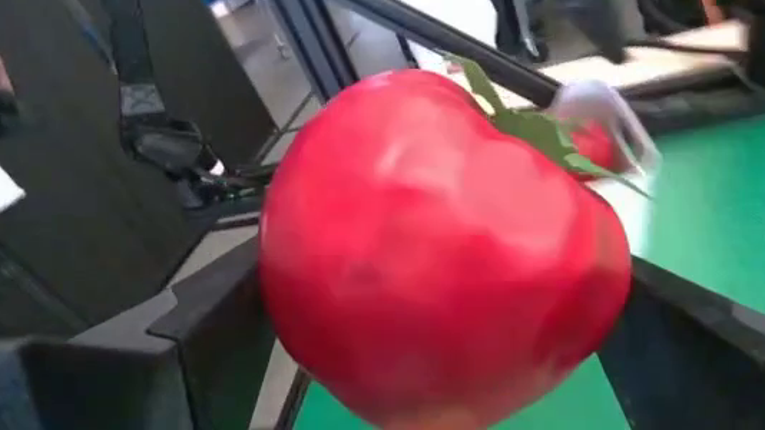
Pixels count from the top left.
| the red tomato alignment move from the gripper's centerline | left by 0.4 centimetres, then up by 2.0 centimetres |
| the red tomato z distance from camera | 7.0 centimetres |
